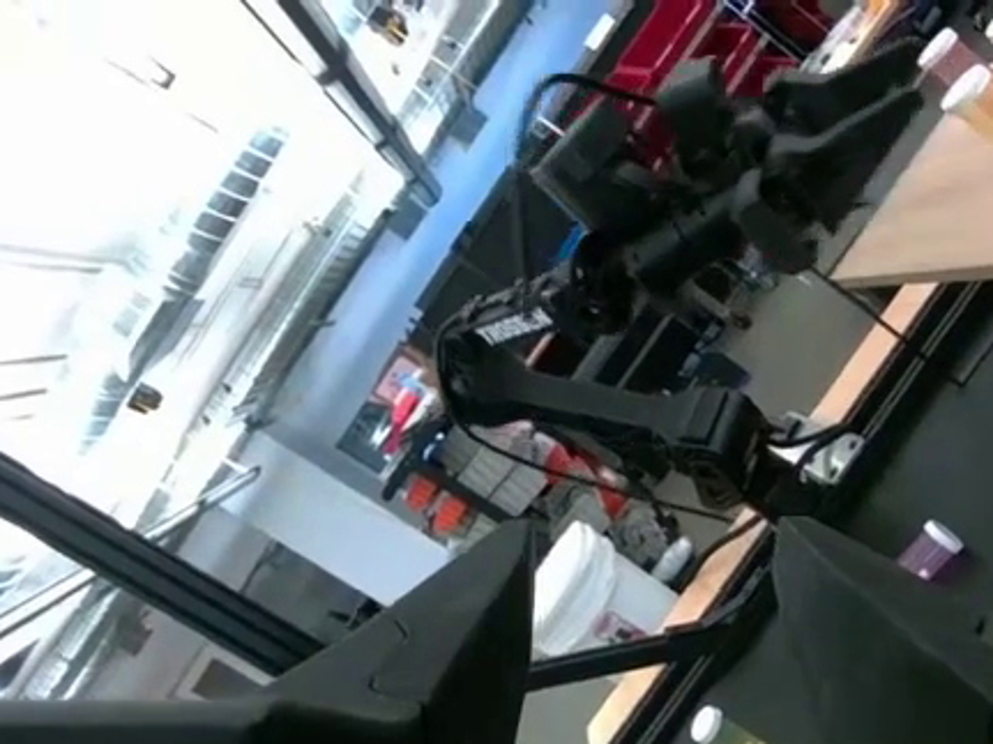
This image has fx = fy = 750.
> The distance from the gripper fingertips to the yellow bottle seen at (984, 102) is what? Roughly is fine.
0.40 m
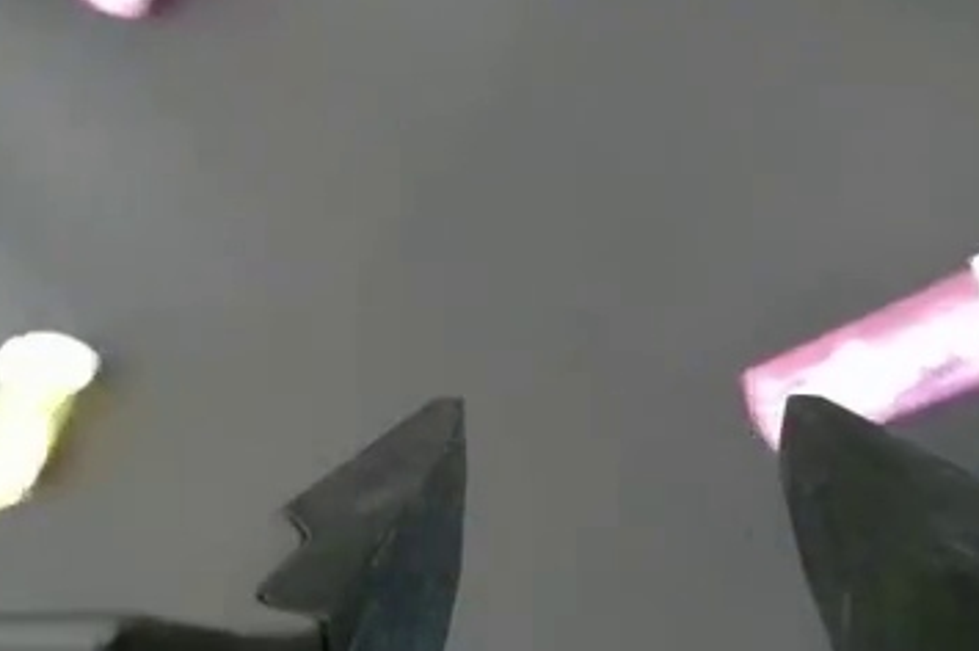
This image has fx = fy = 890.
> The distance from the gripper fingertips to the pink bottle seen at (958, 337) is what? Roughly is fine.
0.11 m
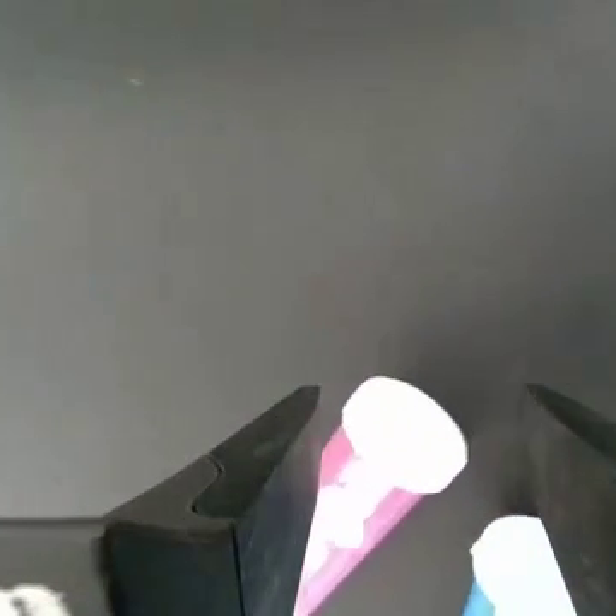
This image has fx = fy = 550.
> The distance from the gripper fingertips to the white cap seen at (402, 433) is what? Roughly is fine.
0.01 m
